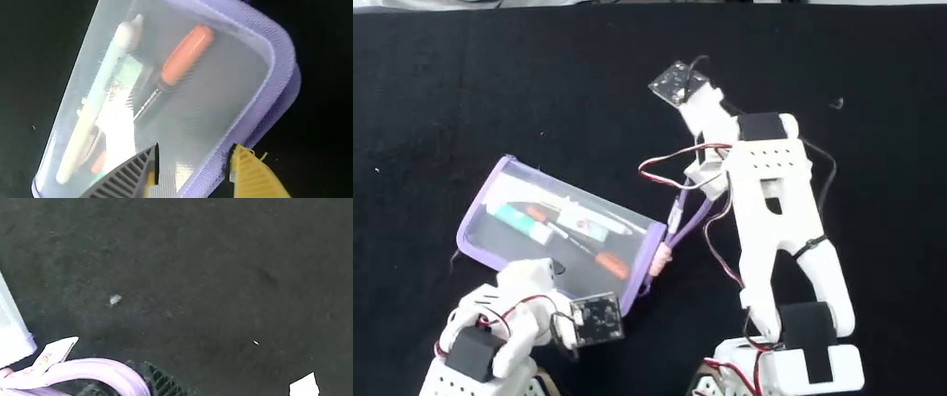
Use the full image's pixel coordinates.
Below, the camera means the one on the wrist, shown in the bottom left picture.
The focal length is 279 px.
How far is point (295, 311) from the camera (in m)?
0.204
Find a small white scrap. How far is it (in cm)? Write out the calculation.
Location: (304, 389)
Endpoints: (289, 393), (317, 385)
Size in the image = √((317 - 289)² + (393 - 385)²) = 29 px
Physical size ≈ 2.3 cm
Depth = focal length · physical size / size in the image = 279 · 2.3 / 29 = 22.1 cm
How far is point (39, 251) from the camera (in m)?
0.174
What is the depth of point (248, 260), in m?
0.191
